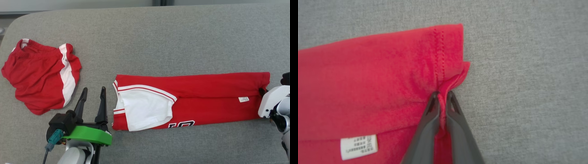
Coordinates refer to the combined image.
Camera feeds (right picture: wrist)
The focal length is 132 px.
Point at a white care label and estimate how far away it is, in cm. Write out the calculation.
Pixel: (359, 146)
Opposite edges: (357, 136), (360, 156)
Size in the image = √((360 − 357)² + (156 − 136)²) = 20 px
Actual size ≈ 1.3 cm
Distance = focal length × actual size / size in the image = 132 × 1.3 / 20 = 8.6 cm
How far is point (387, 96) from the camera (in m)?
0.092
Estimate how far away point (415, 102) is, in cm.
9.4
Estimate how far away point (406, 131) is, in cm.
9.3
